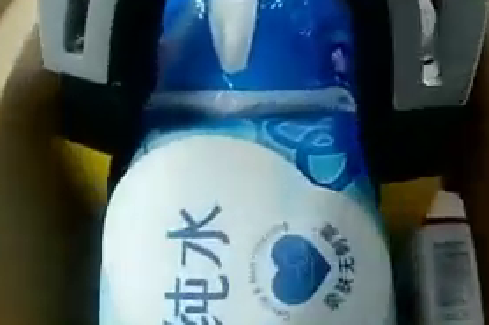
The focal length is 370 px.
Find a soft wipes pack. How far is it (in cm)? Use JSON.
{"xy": [248, 318], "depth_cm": 8.2}
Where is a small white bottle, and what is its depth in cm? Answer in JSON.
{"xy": [452, 320], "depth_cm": 10.2}
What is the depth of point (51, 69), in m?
0.091
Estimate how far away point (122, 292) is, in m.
0.090
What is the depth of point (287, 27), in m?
0.122
